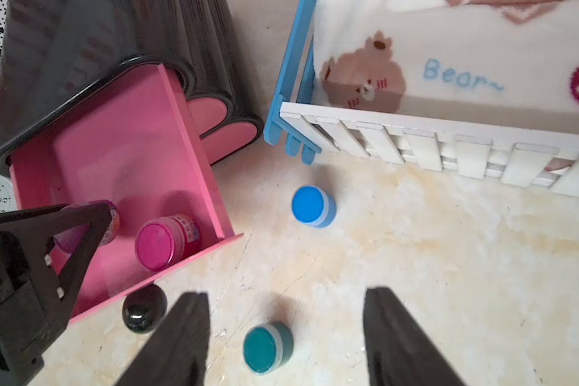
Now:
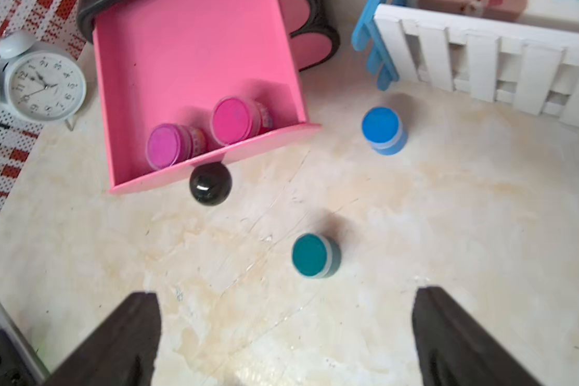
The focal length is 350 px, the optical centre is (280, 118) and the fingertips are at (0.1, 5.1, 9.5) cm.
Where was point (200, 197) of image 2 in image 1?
[135, 327]
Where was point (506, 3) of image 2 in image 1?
[390, 86]
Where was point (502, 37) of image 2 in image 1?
[386, 126]
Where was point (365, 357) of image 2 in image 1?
out of view
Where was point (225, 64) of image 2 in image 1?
[145, 185]
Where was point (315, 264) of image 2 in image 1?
[266, 358]
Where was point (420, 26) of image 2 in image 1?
[318, 120]
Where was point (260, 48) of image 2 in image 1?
[176, 168]
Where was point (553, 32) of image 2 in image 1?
[425, 119]
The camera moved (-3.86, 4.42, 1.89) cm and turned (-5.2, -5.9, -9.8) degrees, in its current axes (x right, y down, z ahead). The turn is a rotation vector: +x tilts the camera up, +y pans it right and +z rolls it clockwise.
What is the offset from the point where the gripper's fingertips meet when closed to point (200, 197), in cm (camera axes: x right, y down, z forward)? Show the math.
Match in image 1: (135, 327)
Lens distortion: small, but non-square pixels can throw off triangulation
Estimated depth ≈ 24.9 cm
Right of the camera ≈ -5.7 cm
Down from the camera ≈ 5.3 cm
From the fingertips = (right, down, depth) − fingertips = (-5.7, 5.3, 24.9) − (0.1, 5.1, 9.5) = (-5.8, 0.2, 15.4) cm
Between the fingers? no
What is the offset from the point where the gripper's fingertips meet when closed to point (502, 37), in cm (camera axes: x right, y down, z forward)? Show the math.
Match in image 1: (386, 126)
Lens distortion: small, but non-square pixels can throw off triangulation
Estimated depth ≈ 21.3 cm
Right of the camera ≈ 13.5 cm
Down from the camera ≈ -4.6 cm
From the fingertips = (right, down, depth) − fingertips = (13.5, -4.6, 21.3) − (0.1, 5.1, 9.5) = (13.4, -9.7, 11.8) cm
Between the fingers? no
